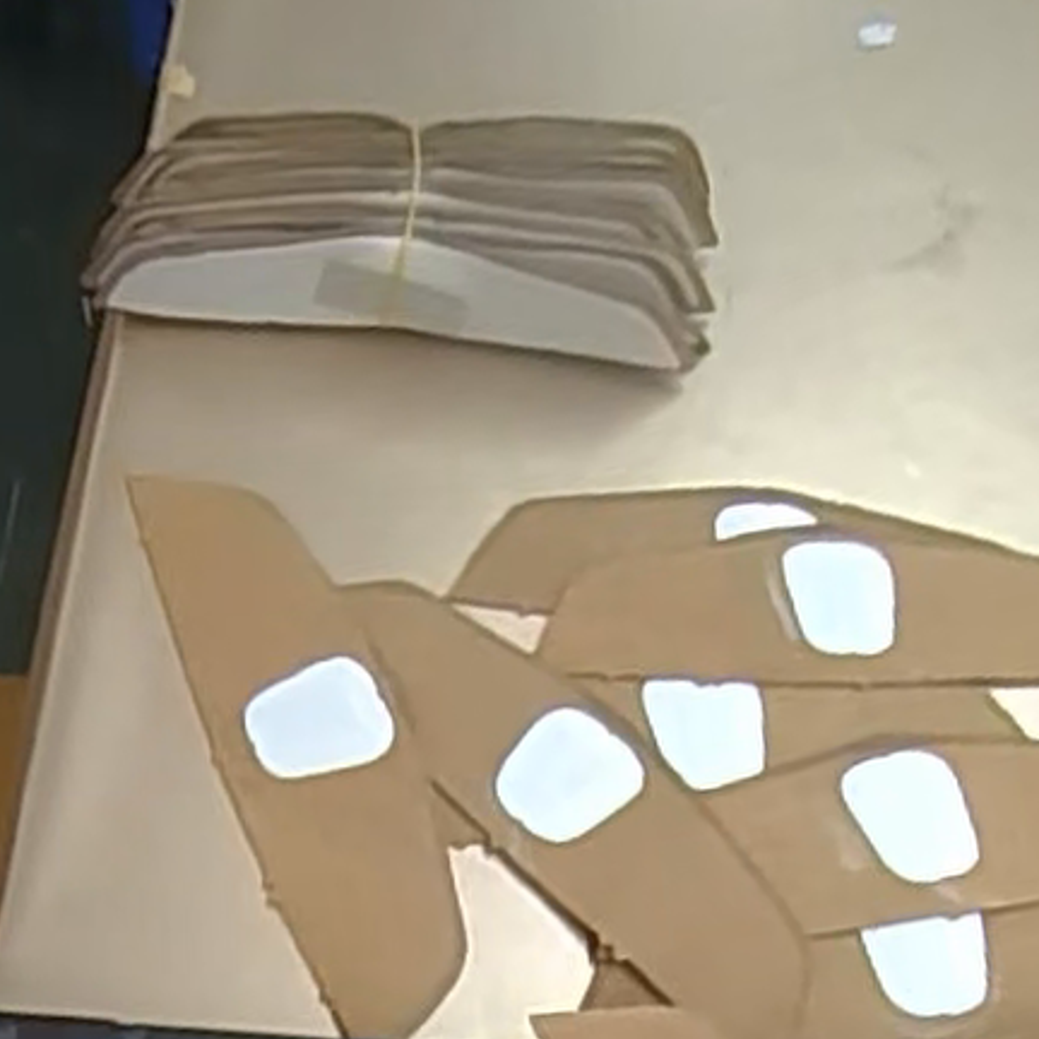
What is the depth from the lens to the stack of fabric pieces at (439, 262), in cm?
54.2
